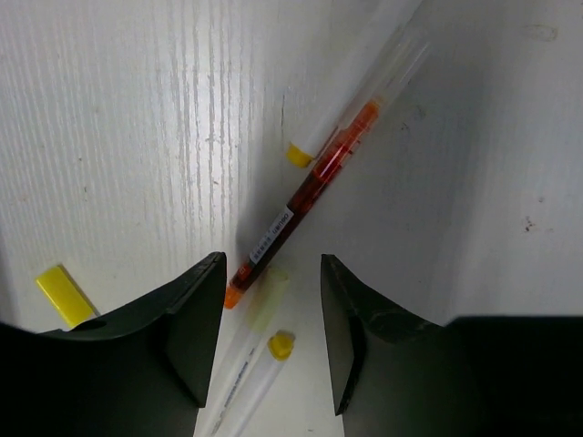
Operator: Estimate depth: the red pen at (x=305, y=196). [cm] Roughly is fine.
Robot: 15 cm from the camera.
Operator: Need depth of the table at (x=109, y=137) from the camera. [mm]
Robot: The depth is 156 mm.
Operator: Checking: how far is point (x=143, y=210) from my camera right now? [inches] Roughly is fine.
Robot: 7 in or so.
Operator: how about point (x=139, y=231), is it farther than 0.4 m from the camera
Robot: No
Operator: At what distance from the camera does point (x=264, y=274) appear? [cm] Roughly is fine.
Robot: Point (x=264, y=274) sits about 17 cm away.
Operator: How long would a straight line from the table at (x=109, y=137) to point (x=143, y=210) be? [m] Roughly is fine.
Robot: Approximately 0.04 m.
